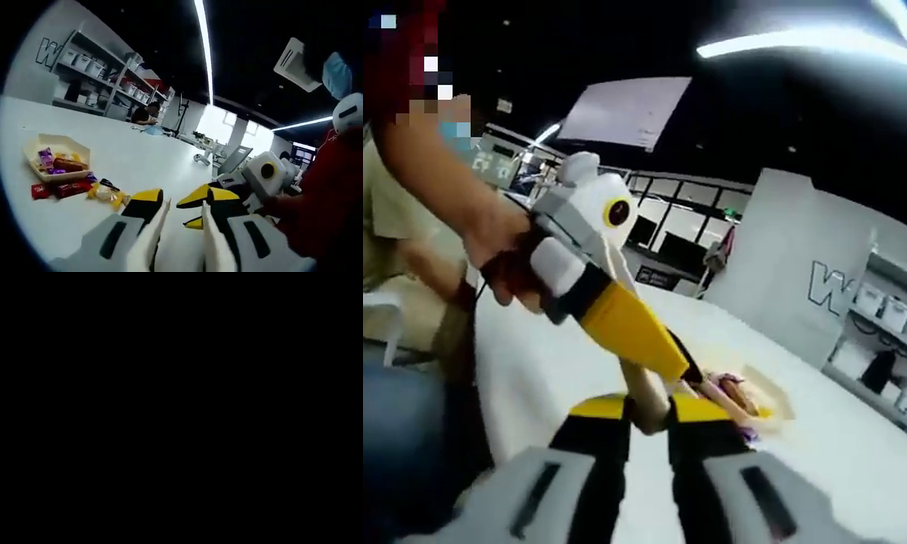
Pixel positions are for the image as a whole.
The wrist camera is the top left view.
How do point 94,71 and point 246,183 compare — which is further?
point 94,71

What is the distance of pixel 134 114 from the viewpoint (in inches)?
83.89

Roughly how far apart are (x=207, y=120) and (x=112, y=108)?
4231mm

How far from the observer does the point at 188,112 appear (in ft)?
18.899

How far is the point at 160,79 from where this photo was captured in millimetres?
4335

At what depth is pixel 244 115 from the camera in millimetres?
5082

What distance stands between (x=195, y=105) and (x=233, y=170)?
209.21 inches

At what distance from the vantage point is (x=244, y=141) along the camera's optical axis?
4.961m

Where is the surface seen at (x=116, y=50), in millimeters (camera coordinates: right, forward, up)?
(-1675, 2079, 2162)

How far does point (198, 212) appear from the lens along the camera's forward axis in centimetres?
25.4

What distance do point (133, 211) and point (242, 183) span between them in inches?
6.53

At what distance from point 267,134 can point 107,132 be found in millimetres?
6103

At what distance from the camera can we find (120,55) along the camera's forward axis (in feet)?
7.392

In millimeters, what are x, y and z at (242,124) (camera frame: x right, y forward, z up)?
(2764, 5198, 579)

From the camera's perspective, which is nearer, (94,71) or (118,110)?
(94,71)

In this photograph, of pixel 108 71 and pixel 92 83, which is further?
pixel 108 71

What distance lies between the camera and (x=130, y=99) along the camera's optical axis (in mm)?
2964
